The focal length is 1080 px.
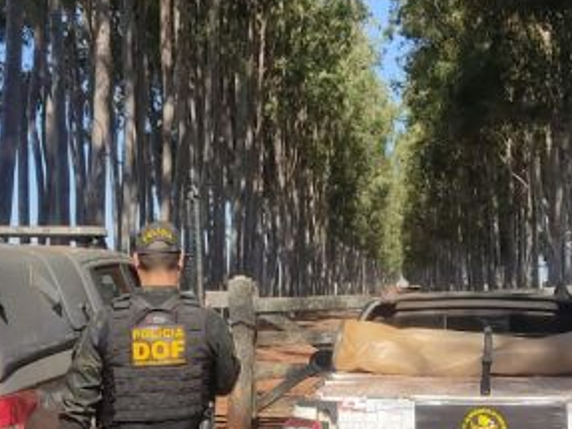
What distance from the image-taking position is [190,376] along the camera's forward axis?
15.6 ft

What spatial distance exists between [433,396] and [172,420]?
1156 mm

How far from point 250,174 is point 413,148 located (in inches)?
826

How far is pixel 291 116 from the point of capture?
146ft

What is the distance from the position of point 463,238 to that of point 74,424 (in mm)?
56534

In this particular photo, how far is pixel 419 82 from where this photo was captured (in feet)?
117

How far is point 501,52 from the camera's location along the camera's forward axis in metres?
26.8

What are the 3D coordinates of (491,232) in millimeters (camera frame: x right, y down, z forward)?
(9124, 812, 48006)

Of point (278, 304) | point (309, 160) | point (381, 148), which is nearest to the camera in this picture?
point (278, 304)

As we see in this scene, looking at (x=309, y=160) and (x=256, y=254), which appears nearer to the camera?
(x=256, y=254)

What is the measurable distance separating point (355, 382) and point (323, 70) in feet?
112

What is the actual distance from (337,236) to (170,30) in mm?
53969

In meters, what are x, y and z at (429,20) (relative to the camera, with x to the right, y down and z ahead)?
(4.13, -5.55, 31.27)

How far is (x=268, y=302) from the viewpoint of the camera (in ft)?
46.4

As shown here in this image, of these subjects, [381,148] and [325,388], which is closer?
[325,388]

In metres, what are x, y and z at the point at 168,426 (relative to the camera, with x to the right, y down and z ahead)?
(-0.52, 0.93, 4.71)

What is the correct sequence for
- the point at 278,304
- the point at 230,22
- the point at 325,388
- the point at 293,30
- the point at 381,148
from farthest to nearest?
the point at 381,148, the point at 293,30, the point at 230,22, the point at 278,304, the point at 325,388

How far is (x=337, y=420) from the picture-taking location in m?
4.40

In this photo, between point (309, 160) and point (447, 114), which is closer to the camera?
point (447, 114)

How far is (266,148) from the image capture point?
43.7 meters

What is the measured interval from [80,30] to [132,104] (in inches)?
324

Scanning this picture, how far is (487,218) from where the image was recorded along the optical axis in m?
48.3

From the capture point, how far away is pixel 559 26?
2416 cm
